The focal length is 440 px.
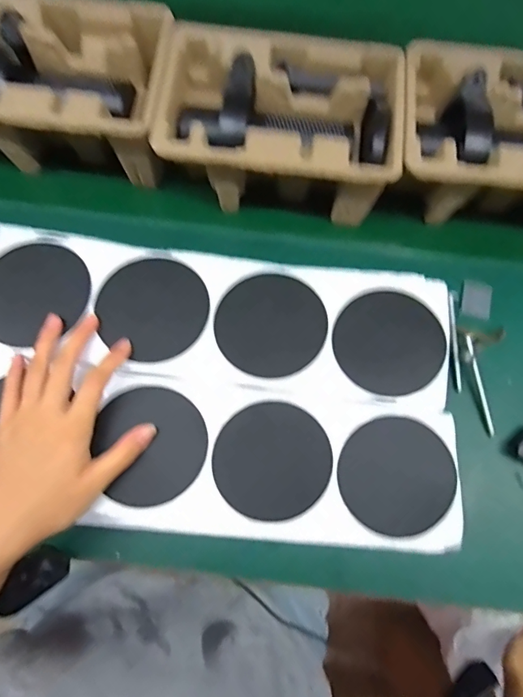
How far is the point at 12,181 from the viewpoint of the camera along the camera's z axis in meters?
0.51

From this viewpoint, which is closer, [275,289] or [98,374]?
[98,374]

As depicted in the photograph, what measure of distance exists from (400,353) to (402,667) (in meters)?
0.81

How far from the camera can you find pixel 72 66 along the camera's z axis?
1.467ft

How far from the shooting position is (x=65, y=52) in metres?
0.45

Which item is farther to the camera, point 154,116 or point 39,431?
point 154,116

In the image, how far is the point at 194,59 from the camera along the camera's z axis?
449mm

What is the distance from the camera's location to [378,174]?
401 millimetres

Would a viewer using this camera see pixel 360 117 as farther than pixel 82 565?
No

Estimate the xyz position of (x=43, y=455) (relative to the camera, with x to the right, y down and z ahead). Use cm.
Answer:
(-15.6, 7.7, 31.8)

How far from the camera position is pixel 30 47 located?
42.8 centimetres

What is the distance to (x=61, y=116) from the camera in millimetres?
402

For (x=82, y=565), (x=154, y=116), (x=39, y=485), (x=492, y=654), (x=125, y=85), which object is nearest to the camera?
(x=39, y=485)

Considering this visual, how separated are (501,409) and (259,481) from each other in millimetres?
263

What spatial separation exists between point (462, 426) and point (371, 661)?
2.426ft

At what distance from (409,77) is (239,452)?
381mm

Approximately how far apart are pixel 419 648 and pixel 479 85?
37.69 inches

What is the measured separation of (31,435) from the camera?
0.32m

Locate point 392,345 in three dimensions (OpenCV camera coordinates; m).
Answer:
(0.111, -0.002, 0.377)

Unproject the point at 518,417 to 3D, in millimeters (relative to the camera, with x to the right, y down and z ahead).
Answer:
(256, 68, 443)

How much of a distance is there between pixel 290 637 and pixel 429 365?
33.2 centimetres

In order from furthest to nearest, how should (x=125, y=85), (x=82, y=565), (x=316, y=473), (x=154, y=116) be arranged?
(x=82, y=565) > (x=125, y=85) > (x=154, y=116) > (x=316, y=473)

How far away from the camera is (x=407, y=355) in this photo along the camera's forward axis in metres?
0.38
